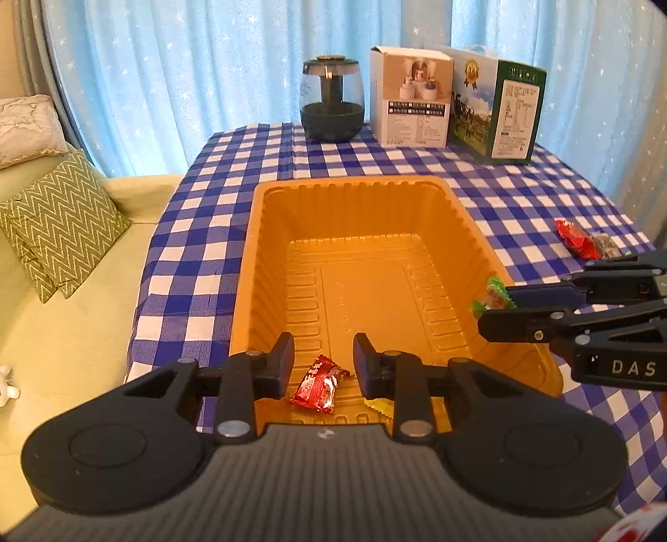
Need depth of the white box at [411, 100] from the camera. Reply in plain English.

The white box at [411, 100] lies at roughly 491 millimetres from the camera.

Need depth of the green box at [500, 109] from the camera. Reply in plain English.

The green box at [500, 109] lies at roughly 423 millimetres from the camera.

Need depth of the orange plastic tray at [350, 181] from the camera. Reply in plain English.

The orange plastic tray at [350, 181] lies at roughly 328 millimetres from the camera.

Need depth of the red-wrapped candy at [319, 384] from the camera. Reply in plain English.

The red-wrapped candy at [319, 384] lies at roughly 219 millimetres from the camera.

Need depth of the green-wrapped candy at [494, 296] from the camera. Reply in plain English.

The green-wrapped candy at [494, 296] lies at roughly 162 millimetres from the camera.

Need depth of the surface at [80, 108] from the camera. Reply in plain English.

The surface at [80, 108] lies at roughly 810 millimetres from the camera.

